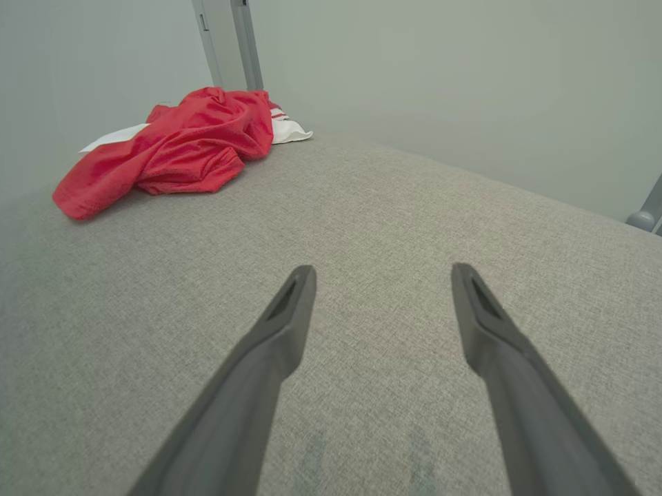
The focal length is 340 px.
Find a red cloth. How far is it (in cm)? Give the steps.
Position in the image: (209, 133)
Opposite edges: (71, 169), (271, 126)
Span in the image = sqrt((271 - 71)^2 + (169 - 126)^2) = 205 px
Actual span ≈ 22.0 cm
Depth = focal length * actual span / span in the image = 340 * 22.0 / 205 = 36.5 cm
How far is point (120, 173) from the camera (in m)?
0.313
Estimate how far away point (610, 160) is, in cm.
56.0
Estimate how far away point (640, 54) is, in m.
0.469
